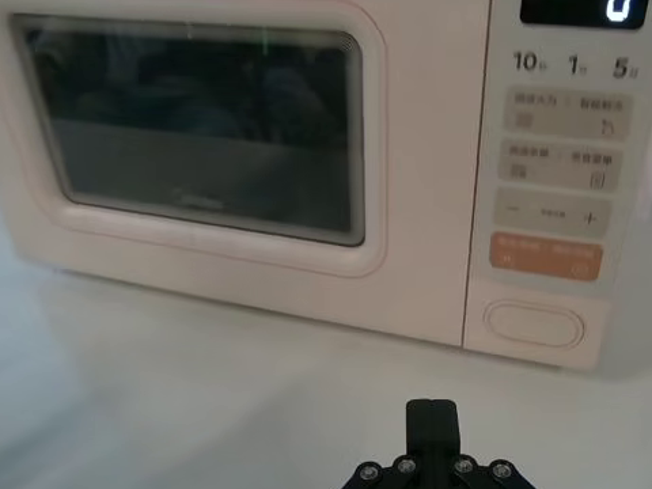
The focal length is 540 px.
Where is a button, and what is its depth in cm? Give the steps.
Location: (533, 323)
Edge pixels: (484, 317), (582, 332)
Apparent size = sqrt((582 - 484)**2 + (332 - 317)**2) = 99 px
Physical size ~ 5.6 cm
Depth = focal length * physical size / apparent size = 540 * 5.6 / 99 = 30.5 cm
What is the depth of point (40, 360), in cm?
33.6
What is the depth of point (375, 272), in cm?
32.5
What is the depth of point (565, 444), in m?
0.288
